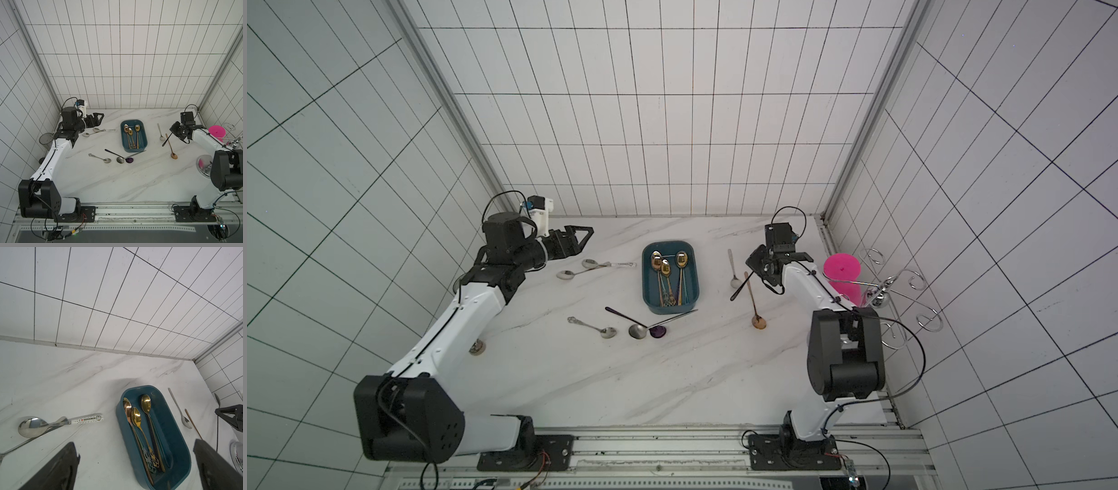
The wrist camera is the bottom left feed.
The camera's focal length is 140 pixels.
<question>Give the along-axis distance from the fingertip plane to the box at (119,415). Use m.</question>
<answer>0.219 m</answer>
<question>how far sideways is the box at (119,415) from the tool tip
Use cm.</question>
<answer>Left by 3.8 cm</answer>
